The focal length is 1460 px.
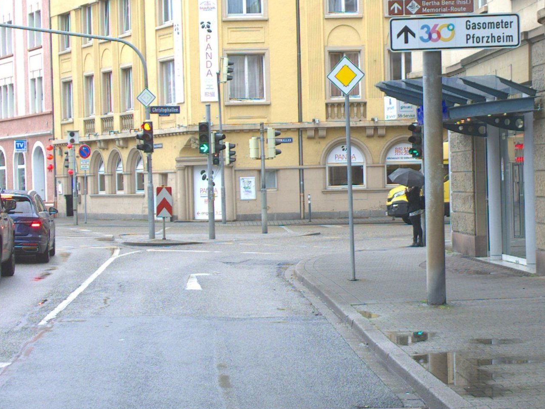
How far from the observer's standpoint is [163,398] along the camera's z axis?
10658 millimetres

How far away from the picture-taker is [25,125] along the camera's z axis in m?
77.6

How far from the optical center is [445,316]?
16.4 m

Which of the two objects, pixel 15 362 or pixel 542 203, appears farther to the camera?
pixel 542 203

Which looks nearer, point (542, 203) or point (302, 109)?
point (542, 203)

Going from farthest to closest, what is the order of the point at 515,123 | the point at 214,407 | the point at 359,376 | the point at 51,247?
the point at 51,247
the point at 515,123
the point at 359,376
the point at 214,407

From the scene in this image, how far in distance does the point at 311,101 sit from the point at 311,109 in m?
0.31

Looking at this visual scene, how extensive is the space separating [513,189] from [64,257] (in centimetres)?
923

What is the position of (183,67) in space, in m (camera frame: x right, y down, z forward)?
(-3.62, -5.54, 59.29)

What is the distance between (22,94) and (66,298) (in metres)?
60.7

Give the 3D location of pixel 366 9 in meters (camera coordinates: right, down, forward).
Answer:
(3.71, -7.60, 57.33)

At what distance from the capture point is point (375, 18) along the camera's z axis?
57094mm

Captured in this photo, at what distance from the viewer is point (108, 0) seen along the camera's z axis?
65235mm

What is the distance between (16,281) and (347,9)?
37073 millimetres

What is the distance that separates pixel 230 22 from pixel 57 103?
754 inches

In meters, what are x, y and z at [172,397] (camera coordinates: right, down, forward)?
(-0.74, 1.41, 10.71)

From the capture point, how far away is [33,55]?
75930 mm

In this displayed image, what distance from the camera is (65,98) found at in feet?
236

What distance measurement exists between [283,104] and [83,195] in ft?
54.4

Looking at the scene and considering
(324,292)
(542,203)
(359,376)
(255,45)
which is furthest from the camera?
(255,45)

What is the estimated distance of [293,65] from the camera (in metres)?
57.2

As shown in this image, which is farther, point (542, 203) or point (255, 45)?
point (255, 45)

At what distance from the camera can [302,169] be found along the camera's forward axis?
188 ft
